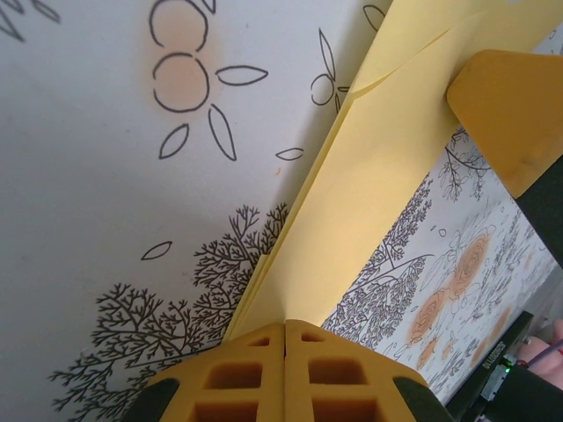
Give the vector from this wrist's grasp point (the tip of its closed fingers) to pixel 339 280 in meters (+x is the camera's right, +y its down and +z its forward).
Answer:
(0.017, -0.014, 0.009)

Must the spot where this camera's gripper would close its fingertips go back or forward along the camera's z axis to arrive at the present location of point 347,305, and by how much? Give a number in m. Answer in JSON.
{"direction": "forward", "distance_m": 0.020}

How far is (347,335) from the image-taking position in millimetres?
122

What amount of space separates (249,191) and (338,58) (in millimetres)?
34

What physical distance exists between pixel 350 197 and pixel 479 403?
0.343 meters

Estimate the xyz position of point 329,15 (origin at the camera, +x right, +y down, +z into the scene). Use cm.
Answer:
(1.0, -3.8, 6.7)

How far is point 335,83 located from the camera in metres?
0.075

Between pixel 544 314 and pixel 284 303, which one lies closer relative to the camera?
pixel 284 303

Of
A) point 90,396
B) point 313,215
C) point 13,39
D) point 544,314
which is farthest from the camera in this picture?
point 544,314

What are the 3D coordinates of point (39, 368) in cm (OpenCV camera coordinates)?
(-3.8, 2.5, 5.5)

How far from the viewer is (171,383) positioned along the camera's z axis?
6.2 centimetres

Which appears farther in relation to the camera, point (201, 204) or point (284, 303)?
point (284, 303)

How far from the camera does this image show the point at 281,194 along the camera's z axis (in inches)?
3.00

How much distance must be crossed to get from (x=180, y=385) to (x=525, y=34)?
0.155 m

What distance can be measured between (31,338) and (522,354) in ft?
1.653

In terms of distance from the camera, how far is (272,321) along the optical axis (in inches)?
3.47

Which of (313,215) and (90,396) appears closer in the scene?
(90,396)

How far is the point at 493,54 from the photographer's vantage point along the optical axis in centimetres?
9.3

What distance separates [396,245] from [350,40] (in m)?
0.073

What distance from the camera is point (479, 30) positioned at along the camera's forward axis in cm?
10.1

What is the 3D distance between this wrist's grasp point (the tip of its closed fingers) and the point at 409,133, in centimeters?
6.7

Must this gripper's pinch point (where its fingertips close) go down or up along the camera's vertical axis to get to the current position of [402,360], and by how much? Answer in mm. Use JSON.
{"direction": "down", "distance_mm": 39}

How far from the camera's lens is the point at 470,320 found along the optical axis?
0.235 metres

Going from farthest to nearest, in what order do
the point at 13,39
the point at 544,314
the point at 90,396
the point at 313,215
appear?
the point at 544,314, the point at 313,215, the point at 90,396, the point at 13,39

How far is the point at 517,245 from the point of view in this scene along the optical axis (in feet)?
0.811

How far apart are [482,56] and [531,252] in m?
0.266

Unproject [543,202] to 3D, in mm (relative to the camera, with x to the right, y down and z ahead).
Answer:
(65, -2, 84)
